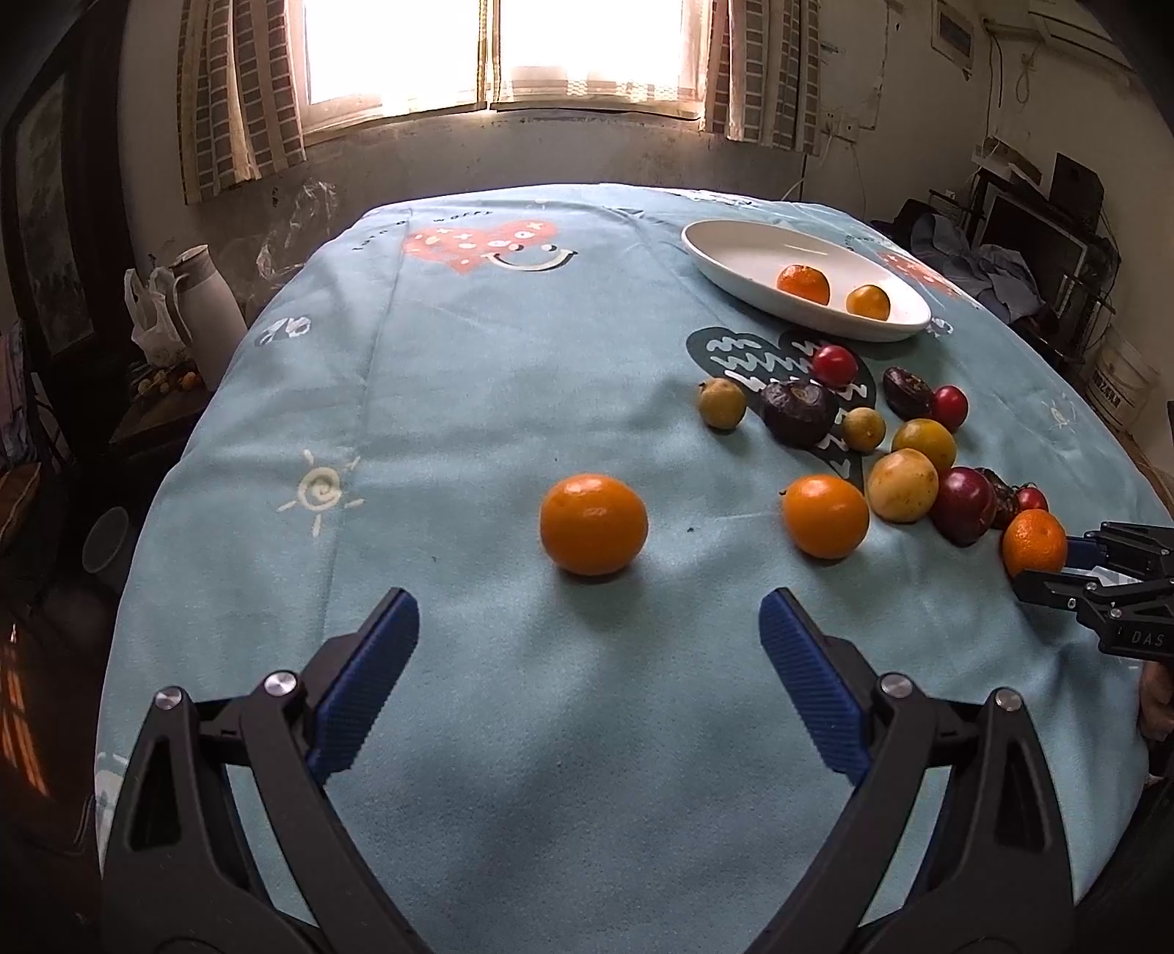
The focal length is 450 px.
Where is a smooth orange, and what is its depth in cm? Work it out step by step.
Position in the image: (593, 521)
Edge pixels: (539, 524), (648, 524)
Size in pixels = 648 - 539 = 109 px
Actual size ≈ 3.9 cm
Distance from the camera = focal length × actual size / size in pixels = 450 × 3.9 / 109 = 16.1 cm
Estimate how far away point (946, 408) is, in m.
0.238
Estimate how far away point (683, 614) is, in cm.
15.6
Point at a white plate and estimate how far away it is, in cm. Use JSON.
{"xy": [739, 256], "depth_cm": 42.0}
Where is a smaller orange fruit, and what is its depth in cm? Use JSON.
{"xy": [825, 511], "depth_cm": 16.2}
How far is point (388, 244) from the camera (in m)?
0.389
